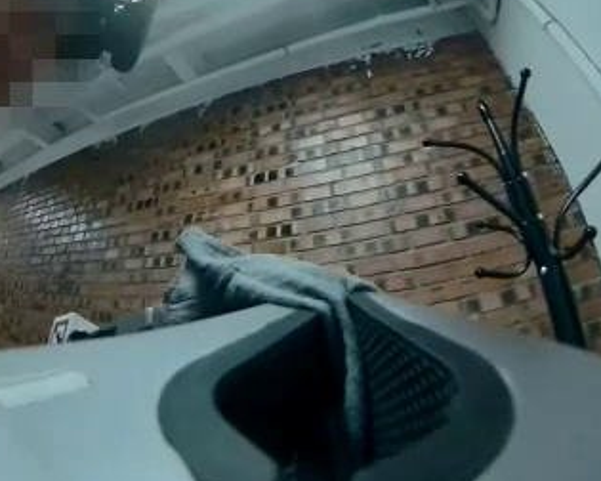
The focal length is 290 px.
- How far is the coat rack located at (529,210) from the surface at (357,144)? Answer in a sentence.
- distance from the coat rack located at (529,210) to the surface at (357,144) is roughly 29.8 inches
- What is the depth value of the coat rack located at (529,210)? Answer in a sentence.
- From where the picture was taken, the coat rack located at (529,210) is about 18.1 inches away.
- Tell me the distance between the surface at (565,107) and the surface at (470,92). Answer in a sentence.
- From the surface at (565,107) to the surface at (470,92) it is 16.6 inches.
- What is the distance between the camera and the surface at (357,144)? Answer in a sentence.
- The surface at (357,144) is at a depth of 43.3 inches.
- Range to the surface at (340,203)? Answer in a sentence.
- The depth of the surface at (340,203) is 41.9 inches.
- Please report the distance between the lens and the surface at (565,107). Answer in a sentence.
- Seen from the camera, the surface at (565,107) lies at a depth of 24.7 inches.
